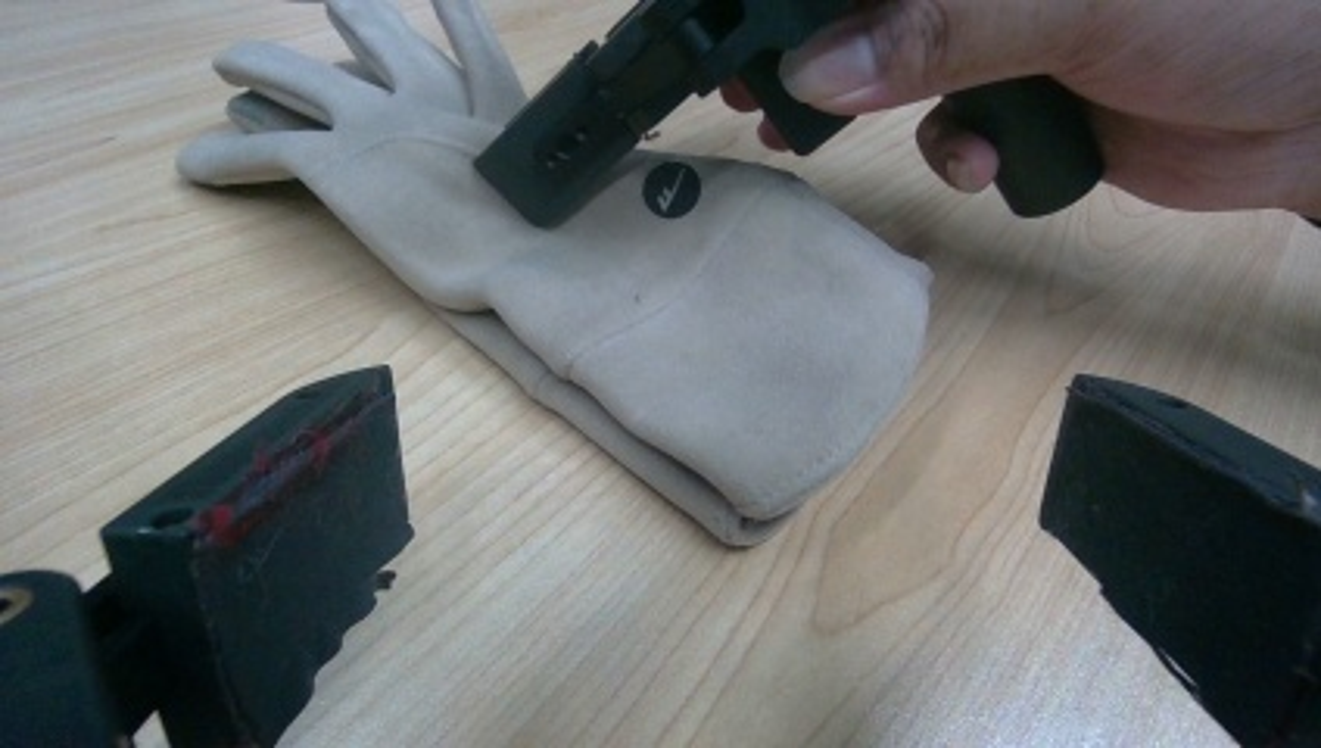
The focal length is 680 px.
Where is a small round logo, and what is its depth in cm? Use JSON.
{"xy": [671, 188], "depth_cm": 17.0}
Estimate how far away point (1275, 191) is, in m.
0.15
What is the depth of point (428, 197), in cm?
17.9
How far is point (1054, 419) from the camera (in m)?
0.17
